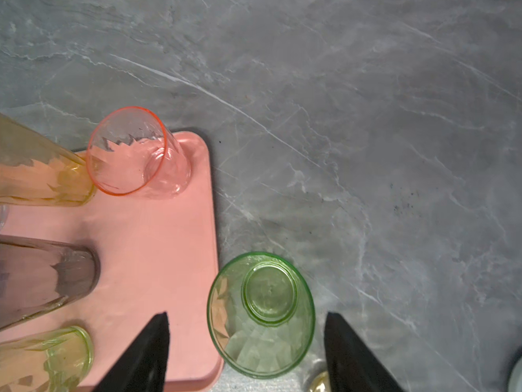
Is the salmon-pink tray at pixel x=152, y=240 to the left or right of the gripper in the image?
Left
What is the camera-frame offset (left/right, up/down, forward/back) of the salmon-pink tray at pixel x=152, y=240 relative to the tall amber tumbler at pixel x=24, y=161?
9.5 cm to the right, 8.6 cm down, 8.0 cm forward
